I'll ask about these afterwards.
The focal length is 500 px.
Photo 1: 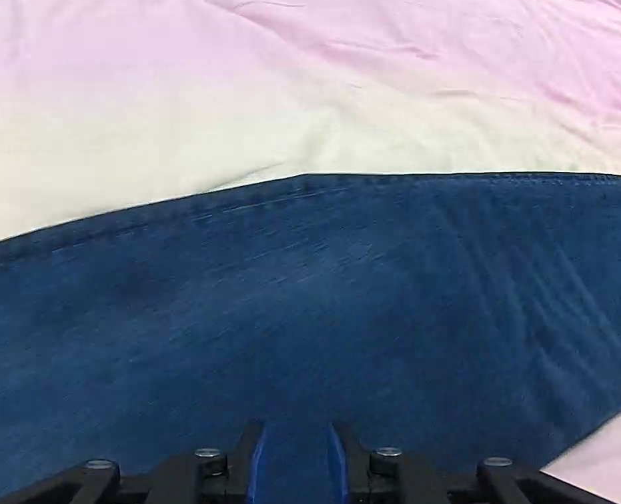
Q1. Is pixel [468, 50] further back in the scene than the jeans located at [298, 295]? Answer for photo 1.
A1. yes

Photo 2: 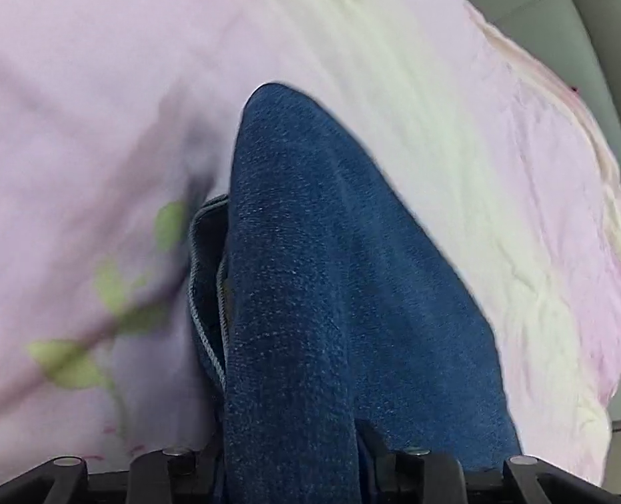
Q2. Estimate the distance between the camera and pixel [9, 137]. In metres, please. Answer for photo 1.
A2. 0.306 metres

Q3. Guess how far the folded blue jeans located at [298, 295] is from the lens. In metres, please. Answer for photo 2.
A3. 0.123 metres

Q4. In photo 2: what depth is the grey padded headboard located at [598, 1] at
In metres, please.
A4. 0.878 metres

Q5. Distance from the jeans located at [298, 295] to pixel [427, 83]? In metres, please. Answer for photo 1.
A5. 0.283 metres

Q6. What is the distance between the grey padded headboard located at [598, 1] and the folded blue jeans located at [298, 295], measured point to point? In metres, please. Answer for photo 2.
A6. 1.154 metres

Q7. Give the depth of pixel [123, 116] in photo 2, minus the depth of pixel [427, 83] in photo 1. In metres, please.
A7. -0.292 metres

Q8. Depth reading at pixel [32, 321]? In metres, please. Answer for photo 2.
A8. 0.106 metres

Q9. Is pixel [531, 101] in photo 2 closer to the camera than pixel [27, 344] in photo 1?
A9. no

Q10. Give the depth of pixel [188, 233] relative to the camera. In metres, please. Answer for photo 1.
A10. 0.268 metres

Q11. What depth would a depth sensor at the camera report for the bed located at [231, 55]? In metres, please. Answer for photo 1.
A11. 0.428 metres

